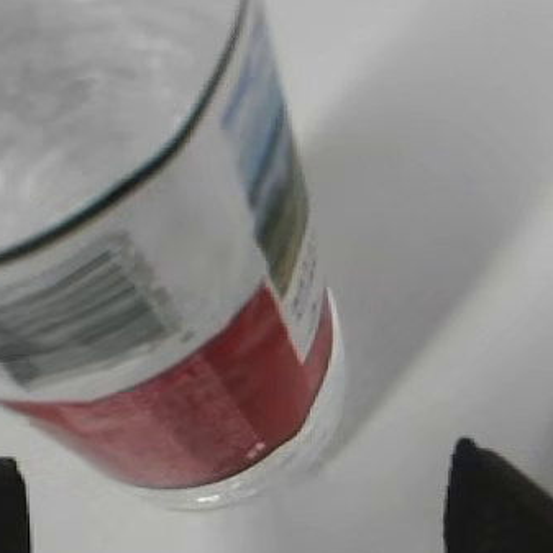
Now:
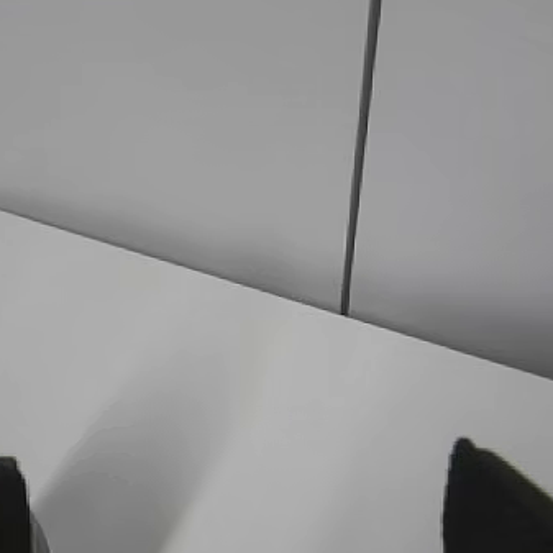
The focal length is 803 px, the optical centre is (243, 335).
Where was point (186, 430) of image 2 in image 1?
[541, 79]
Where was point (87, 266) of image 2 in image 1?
out of view
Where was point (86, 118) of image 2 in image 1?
out of view
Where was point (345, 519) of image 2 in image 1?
out of view
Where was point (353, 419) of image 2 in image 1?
out of view
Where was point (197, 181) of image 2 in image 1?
out of view
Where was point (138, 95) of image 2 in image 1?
out of view
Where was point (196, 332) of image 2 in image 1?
out of view
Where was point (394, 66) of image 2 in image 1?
out of view
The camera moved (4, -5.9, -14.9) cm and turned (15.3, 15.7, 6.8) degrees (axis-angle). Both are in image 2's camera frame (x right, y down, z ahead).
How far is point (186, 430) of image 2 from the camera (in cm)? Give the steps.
In image 1: (541, 79)
Lens distortion: small
Without the rotation = (541, 79) rotated by (-15.3, -15.7, -6.8) degrees = (283, 292)
Parallax in y = 292 - 430 = -138 px
Pixels from centre = 292 - 335 = -43 px
Depth = (focal length * move down - pixels from centre * move ahead) / parallax = (803 * (-5.9) - (-43) * (-14.9)) / (-138) = (-4737.7 - 640.7) / (-138) = -5378.4 / (-138) = 39.0 cm
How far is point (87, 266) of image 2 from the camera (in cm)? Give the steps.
In image 1: out of view, so can't triangulate
Depth ≈ 46.3 cm
